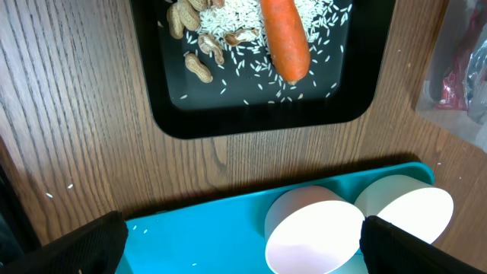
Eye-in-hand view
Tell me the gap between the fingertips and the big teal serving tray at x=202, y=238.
230mm.

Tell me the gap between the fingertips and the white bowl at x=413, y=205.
274mm.

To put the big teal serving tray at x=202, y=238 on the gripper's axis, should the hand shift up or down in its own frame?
Down.

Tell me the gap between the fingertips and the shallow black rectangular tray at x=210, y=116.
146mm.

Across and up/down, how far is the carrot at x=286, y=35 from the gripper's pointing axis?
32mm right / 60mm up.

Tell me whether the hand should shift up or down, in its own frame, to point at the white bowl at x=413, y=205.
Down.

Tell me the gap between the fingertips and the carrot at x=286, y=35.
148mm.

